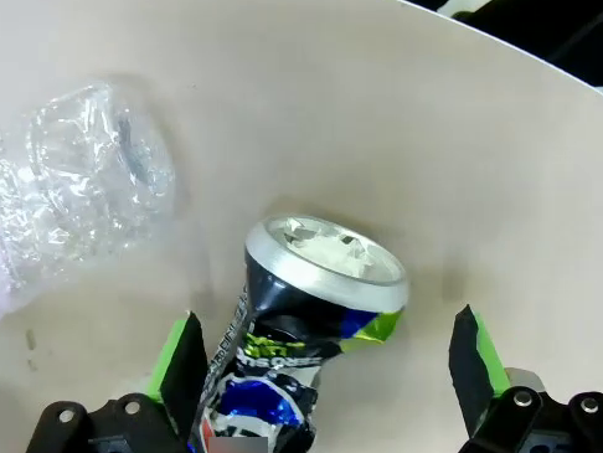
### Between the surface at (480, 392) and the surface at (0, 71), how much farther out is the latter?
3.4 cm

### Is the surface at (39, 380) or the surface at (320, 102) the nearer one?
The surface at (320, 102)

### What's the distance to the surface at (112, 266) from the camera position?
15.6 cm

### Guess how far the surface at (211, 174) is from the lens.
14.7 cm

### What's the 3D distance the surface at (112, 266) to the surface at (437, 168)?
12.1 cm

